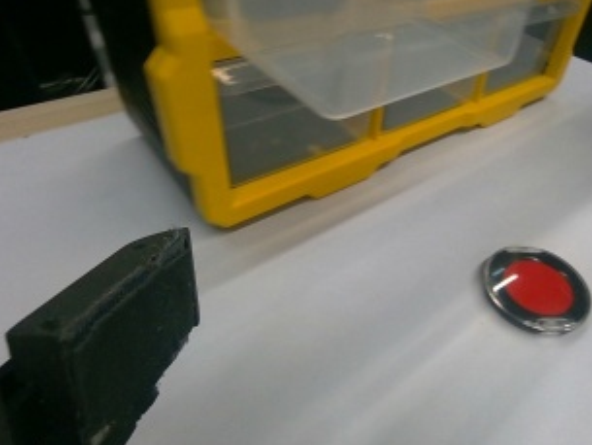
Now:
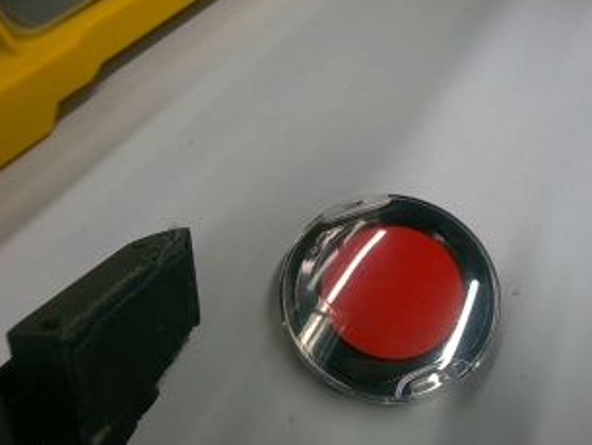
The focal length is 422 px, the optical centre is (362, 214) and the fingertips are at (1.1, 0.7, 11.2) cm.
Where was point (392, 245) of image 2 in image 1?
[540, 270]
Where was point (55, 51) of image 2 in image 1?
[391, 142]
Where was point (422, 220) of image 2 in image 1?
[557, 265]
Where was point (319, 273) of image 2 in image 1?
[501, 269]
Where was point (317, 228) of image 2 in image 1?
[503, 253]
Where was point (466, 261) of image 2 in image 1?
[575, 287]
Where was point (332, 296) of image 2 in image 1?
[508, 280]
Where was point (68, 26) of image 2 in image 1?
[397, 132]
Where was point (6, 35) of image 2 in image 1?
[377, 131]
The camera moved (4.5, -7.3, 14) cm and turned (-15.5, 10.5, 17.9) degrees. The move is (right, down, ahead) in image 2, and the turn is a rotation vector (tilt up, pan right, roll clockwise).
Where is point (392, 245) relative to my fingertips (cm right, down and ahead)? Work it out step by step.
Match in image 1: (540, 270)
Lens distortion: small
With the camera's turn undone = (540, 270) rotated by (15.5, -10.5, -17.9) degrees = (448, 113)
Disparity in y = 113 - 245 = -132 px
Pixels from centre = 113 - 214 = -101 px
Depth = (focal length * move down - pixels from centre * move ahead) / disparity = (422 * (-7.3) - (-101) * 14) / (-132) = (-3080.6 - (-1414)) / (-132) = -1666.6 / (-132) = 12.6 cm
Right of the camera = (x - centre x) * depth / focal length = (392 - 362) * 12.6 / 422 = 0.9 cm
Down from the camera = (y - centre y) * depth / focal length = (245 - 214) * 12.6 / 422 = 0.9 cm
From the fingertips = (right, down, depth) - fingertips = (0.9, 0.9, 12.6) - (1.1, 0.7, 11.2) = (-0.2, 0.2, 1.4) cm
Between the fingers? maybe
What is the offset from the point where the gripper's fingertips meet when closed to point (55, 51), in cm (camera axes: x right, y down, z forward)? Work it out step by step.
Match in image 1: (391, 142)
Lens distortion: small
With the camera's turn undone = (391, 142) rotated by (15.5, -10.5, -17.9) degrees = (268, 22)
Disparity in x = 268 - 55 = 213 px
Pixels from centre = 268 - 362 = -94 px
Depth = (focal length * move right - pixels from centre * move ahead) / disparity = (422 * 4.5 - (-94) * 14) / 213 = (1899 - (-1316)) / 213 = 3215 / 213 = 15.1 cm
Right of the camera: about -11.2 cm
Down from the camera: about -5.9 cm
From the fingertips = (right, down, depth) - fingertips = (-11.2, -5.9, 15.1) - (1.1, 0.7, 11.2) = (-12.3, -6.6, 3.9) cm
Between the fingers? no
